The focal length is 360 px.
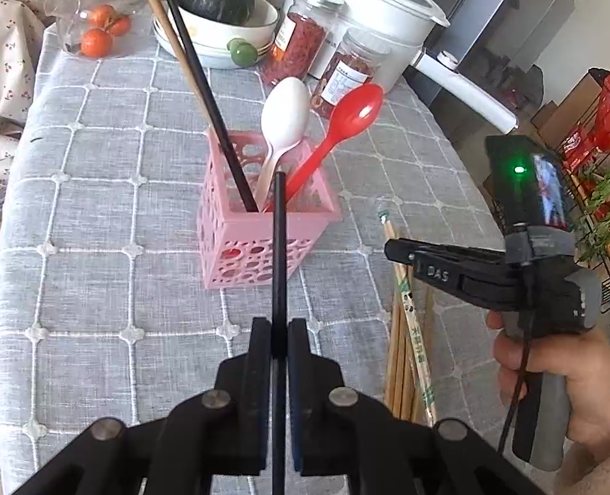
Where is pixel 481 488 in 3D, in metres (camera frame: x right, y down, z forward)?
(0.033, 0.044, 0.048)

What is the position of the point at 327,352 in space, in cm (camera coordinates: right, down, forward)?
(1.8, 8.4, 27.5)

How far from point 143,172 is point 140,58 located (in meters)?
0.198

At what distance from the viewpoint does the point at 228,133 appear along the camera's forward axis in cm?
22.3

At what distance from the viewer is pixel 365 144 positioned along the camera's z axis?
446 mm

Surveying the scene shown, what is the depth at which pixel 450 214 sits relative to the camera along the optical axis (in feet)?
1.438

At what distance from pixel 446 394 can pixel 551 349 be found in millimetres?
165

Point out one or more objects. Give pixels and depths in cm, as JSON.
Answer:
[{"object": "pink basket", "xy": [236, 253], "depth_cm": 22.8}, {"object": "black chopstick", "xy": [278, 247], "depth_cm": 13.2}, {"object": "white spoon", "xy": [288, 109], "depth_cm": 22.5}, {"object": "red spoon", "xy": [346, 121], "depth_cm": 22.3}]

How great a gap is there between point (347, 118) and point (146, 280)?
0.185m

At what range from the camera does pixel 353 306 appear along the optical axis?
308mm

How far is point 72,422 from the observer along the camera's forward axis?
0.171 meters

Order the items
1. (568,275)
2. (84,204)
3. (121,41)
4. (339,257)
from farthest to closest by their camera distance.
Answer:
1. (121,41)
2. (339,257)
3. (84,204)
4. (568,275)

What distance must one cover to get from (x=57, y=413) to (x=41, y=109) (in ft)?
1.002

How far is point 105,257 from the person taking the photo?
24.1 cm

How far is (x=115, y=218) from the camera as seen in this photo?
25.9 centimetres

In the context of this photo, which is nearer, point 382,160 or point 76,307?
point 76,307

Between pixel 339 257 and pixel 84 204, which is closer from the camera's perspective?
pixel 84 204

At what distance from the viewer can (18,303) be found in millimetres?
192
